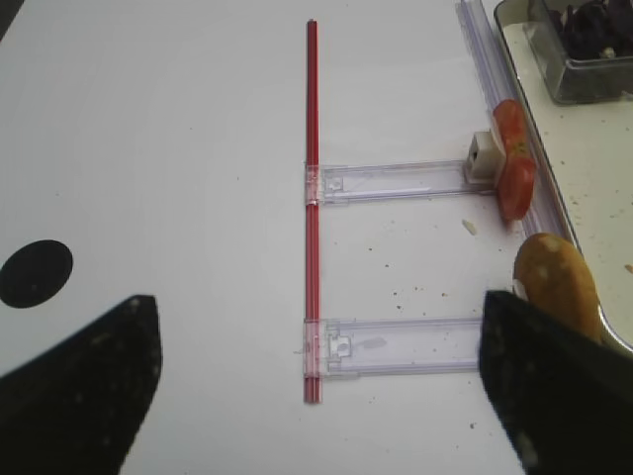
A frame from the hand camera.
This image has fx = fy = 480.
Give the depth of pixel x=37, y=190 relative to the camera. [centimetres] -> That's 43.7 centimetres.
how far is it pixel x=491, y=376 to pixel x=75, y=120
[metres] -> roughly 0.482 metres
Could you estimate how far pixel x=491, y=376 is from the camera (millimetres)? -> 113 millimetres or so.
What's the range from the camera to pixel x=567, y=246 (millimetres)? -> Somewhere near 262 millimetres.
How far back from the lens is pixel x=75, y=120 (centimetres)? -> Approximately 48.4 centimetres.
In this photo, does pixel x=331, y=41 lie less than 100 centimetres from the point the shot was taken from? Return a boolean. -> true
